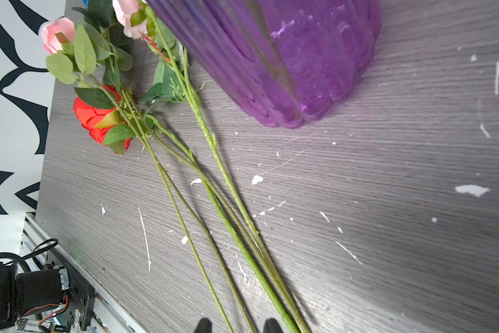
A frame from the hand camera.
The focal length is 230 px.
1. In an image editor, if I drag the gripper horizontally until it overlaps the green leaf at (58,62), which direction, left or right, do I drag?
left
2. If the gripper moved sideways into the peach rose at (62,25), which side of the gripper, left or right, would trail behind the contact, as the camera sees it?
right
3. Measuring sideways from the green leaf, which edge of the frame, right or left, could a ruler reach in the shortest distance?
left
